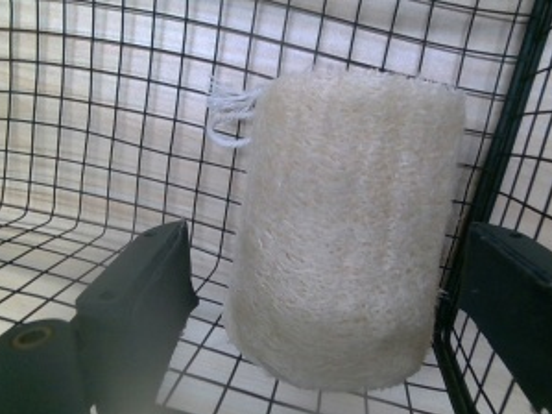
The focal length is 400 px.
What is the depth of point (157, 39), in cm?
15.7
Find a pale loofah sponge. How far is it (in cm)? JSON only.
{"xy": [327, 315], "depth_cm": 9.9}
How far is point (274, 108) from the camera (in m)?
0.10
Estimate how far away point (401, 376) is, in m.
0.11
